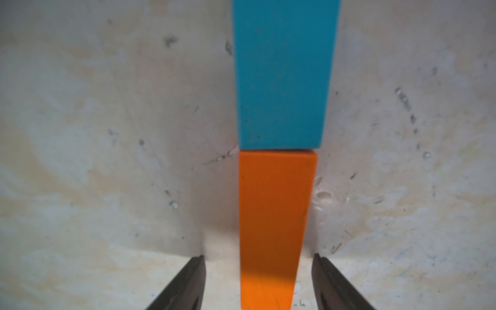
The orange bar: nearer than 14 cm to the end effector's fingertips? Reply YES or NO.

YES.

